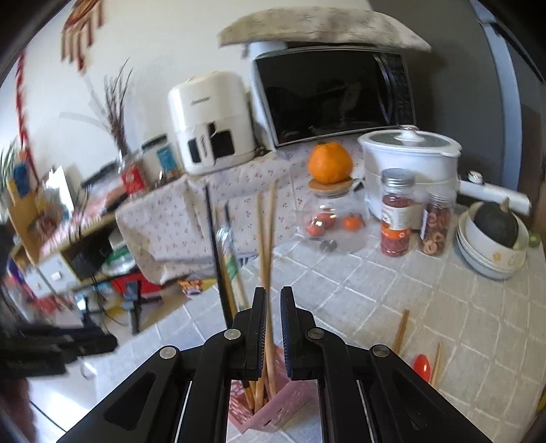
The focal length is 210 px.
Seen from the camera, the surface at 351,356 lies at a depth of 2.7 in.
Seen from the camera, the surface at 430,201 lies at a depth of 10.8 in.
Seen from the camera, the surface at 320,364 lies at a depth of 2.6 in.
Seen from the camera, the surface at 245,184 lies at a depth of 22.4 in.
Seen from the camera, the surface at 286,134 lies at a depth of 18.7 in.
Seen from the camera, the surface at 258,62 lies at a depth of 14.3 in.
